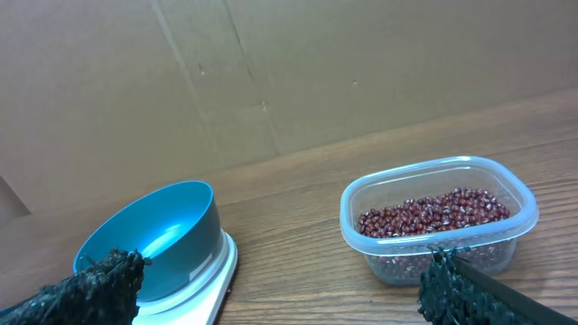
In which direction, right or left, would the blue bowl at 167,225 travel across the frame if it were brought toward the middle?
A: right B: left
A
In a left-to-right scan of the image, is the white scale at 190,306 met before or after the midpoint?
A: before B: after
A
